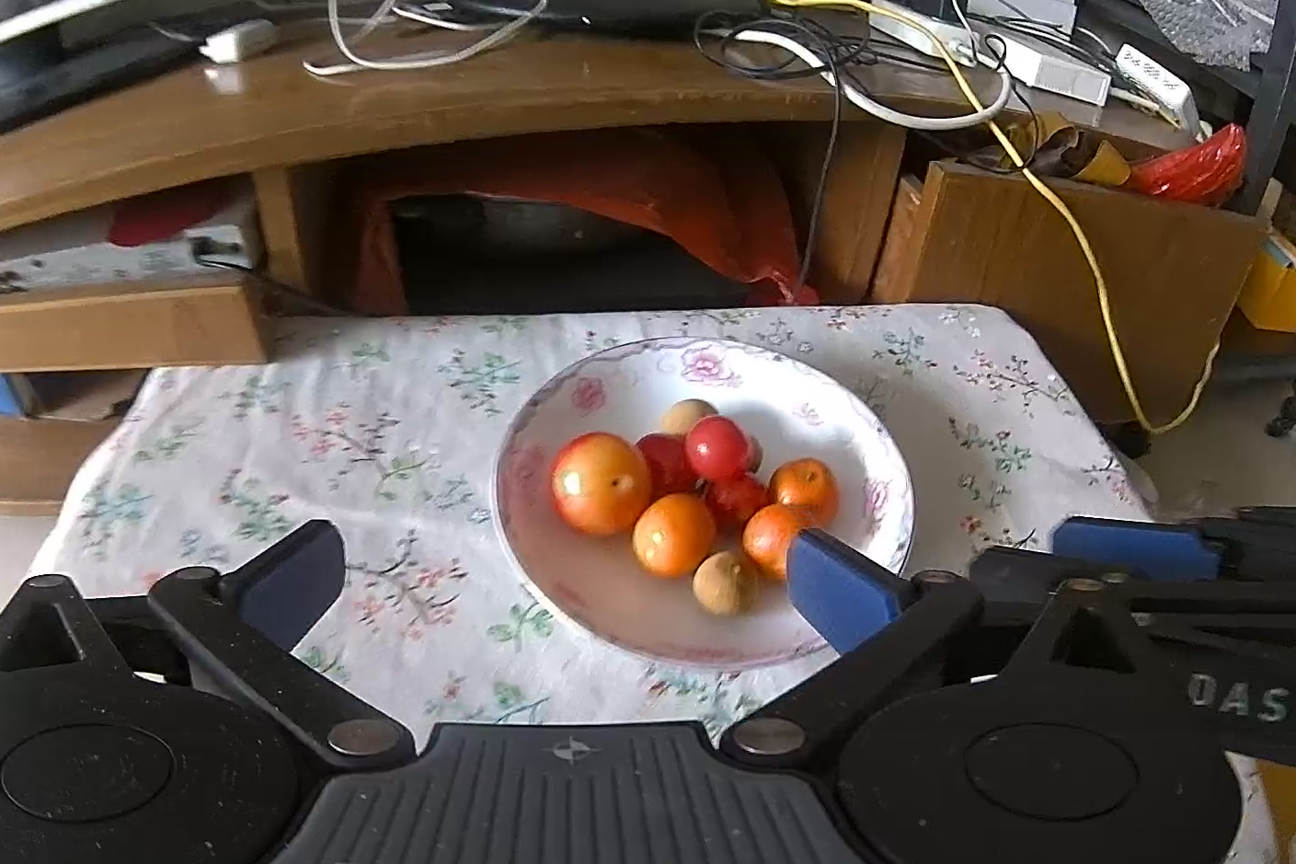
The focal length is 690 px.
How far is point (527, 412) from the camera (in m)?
0.313
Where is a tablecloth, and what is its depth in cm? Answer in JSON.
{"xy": [279, 453], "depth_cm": 33.2}
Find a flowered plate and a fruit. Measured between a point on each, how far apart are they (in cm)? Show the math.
Flowered plate: pixel (849, 397), depth: about 31.6 cm
Fruit: pixel (693, 500), depth: about 27.2 cm
Offset in the image plane: about 9.5 cm
Depth offset = 31.6 - 27.2 = 4.4 cm
Straight-line distance = sqrt(offset in the image plane^2 + depth offset^2) = sqrt(9.5^2 + 4.4^2) = 10.5 cm
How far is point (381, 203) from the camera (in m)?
0.439
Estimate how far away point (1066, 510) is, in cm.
28.4
